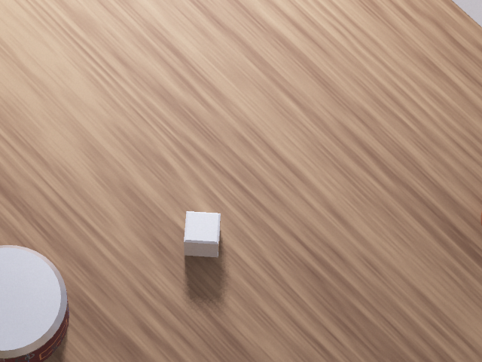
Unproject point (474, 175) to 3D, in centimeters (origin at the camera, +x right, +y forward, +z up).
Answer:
(17.0, 152.8, 0.4)

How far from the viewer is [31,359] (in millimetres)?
1435

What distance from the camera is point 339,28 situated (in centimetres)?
158.3

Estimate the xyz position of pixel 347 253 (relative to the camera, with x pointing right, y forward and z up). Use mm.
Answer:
(76, 1497, -52)

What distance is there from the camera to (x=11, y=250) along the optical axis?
4.773ft

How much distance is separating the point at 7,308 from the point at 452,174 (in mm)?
338

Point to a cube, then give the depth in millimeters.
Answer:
(202, 234), 1475 millimeters

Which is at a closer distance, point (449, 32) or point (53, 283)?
point (53, 283)

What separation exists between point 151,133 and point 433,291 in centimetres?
23.7

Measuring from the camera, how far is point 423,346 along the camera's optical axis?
4.807 ft

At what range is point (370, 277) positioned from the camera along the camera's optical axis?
1.49m

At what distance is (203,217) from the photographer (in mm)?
1481

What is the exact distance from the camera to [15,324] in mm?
1429

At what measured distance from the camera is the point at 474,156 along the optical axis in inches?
60.42

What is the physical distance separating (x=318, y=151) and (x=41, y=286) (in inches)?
9.22

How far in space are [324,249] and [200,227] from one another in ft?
0.30

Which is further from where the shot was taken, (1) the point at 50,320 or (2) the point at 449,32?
(2) the point at 449,32
